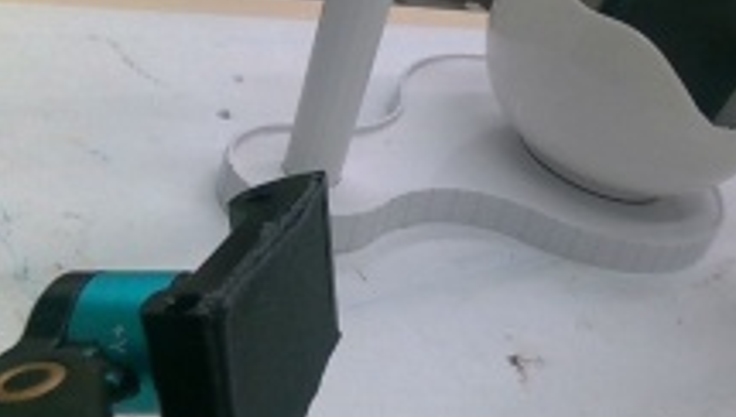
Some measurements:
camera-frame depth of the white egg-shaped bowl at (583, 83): 0.269 meters
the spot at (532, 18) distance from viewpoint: 0.280 meters
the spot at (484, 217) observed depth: 0.289 meters
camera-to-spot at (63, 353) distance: 0.076 meters
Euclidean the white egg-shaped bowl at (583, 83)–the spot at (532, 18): 0.034 meters
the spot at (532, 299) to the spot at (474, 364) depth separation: 0.035 meters
